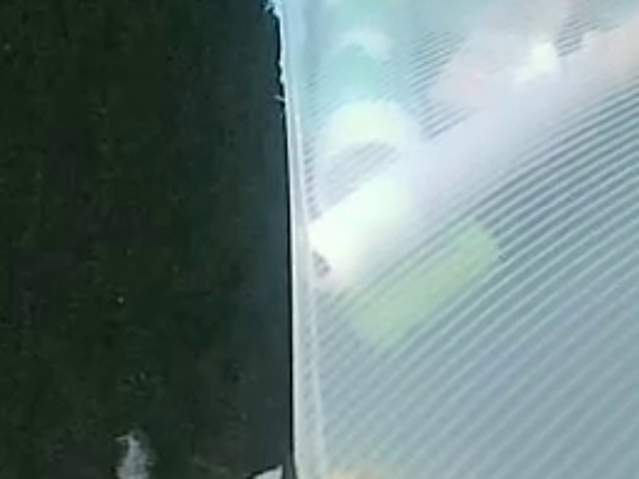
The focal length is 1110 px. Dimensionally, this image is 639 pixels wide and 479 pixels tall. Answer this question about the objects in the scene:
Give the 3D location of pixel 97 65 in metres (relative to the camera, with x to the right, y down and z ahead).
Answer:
(-0.048, -0.038, 0.255)

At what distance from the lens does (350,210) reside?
246 mm

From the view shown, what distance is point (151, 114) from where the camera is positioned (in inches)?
9.93

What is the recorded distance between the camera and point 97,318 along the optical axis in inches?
9.55

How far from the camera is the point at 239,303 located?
0.242 metres

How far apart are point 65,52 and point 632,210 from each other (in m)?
0.131

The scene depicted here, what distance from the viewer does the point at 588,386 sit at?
8.89 inches

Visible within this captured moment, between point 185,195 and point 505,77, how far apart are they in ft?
0.273

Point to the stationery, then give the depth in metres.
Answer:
[465,143], 0.262 metres

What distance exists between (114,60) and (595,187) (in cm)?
11.2

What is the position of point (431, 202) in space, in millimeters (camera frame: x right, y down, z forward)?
(25, -8, 251)

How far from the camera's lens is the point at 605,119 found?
26.8 centimetres

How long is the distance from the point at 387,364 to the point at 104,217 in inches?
2.75

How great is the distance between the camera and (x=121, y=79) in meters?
0.254

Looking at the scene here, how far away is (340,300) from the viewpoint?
23.3cm
